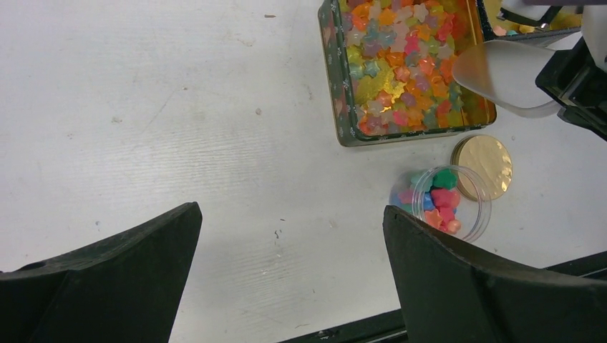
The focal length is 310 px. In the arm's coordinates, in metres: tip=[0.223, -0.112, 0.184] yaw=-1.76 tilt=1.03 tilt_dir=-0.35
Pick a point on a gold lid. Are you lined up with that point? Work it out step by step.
Gold lid: pixel (481, 153)
Where the gripper would land if lowered straight down: (253, 211)
Error right in the image ~ 0.275 m
Error up in the image ~ 0.074 m
Image right, in the arm's axes = (cos(yaw), sin(yaw)) = (cos(-1.76), sin(-1.76)) = (-0.188, -0.982)
Image up, in the arm's axes = (-sin(yaw), cos(yaw)) = (0.982, -0.188)
Move = error right * image right + error up * image up = 0.275 * (-0.188, -0.982) + 0.074 * (0.982, -0.188) = (0.021, -0.284) m
New position = tip + move = (0.223, -0.112) + (0.021, -0.284) = (0.244, -0.396) m
Distance to move = sqrt(0.021**2 + (-0.284)**2) = 0.285 m
Lined up (within 0.02 m)? 0.285 >= 0.02, so no
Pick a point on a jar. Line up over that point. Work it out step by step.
Jar: pixel (407, 194)
Where the gripper would land if lowered straight down: (253, 211)
Error right in the image ~ 0.156 m
Error up in the image ~ 0.019 m
Image right, in the arm's axes = (cos(yaw), sin(yaw)) = (cos(-1.76), sin(-1.76)) = (-0.188, -0.982)
Image up, in the arm's axes = (-sin(yaw), cos(yaw)) = (0.982, -0.188)
Move = error right * image right + error up * image up = 0.156 * (-0.188, -0.982) + 0.019 * (0.982, -0.188) = (-0.011, -0.157) m
New position = tip + move = (0.223, -0.112) + (-0.011, -0.157) = (0.212, -0.269) m
Distance to move = sqrt((-0.011)**2 + (-0.157)**2) = 0.157 m
Lined up to begin with (within 0.02 m)? 0.157 >= 0.02, so no
